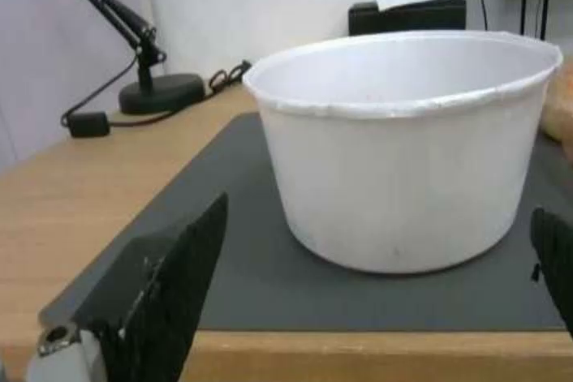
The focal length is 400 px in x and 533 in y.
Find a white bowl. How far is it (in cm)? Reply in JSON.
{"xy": [400, 134], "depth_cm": 20.8}
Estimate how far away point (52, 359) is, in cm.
7.0
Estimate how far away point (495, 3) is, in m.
2.595
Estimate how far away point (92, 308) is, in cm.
8.0
